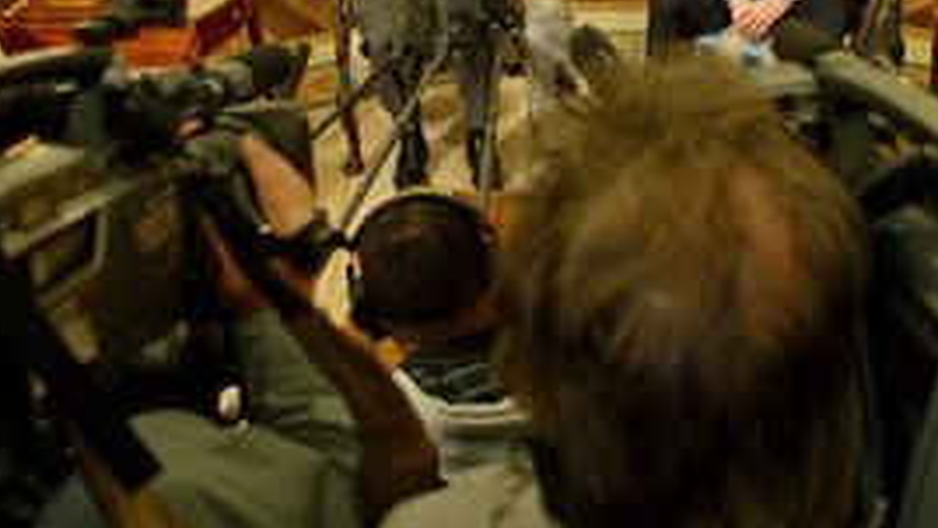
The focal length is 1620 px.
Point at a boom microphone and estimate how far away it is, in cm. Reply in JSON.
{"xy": [236, 78], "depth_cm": 192.4}
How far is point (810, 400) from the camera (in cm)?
153.7
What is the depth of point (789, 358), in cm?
152.1
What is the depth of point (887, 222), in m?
1.59
